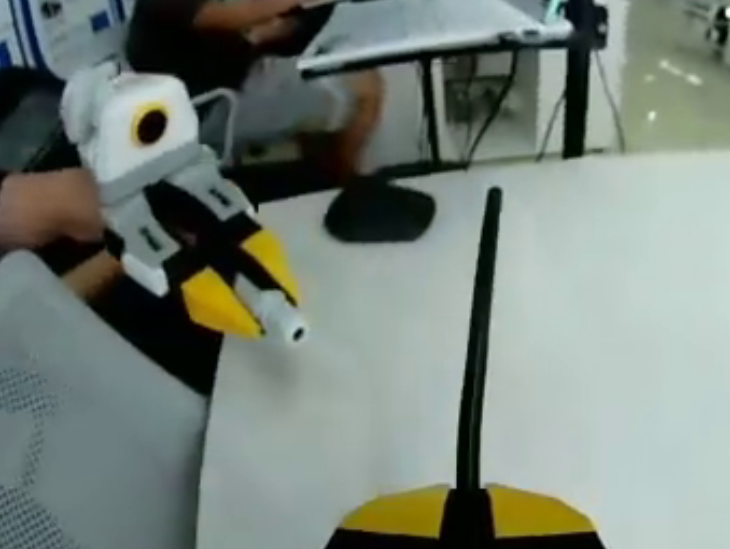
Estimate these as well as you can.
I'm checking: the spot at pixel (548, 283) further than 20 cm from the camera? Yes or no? Yes
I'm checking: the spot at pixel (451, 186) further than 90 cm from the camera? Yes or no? No
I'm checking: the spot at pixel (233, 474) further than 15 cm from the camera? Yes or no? Yes
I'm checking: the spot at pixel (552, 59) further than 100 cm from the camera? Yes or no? Yes
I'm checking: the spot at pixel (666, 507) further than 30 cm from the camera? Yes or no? No
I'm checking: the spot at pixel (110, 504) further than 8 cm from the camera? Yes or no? Yes
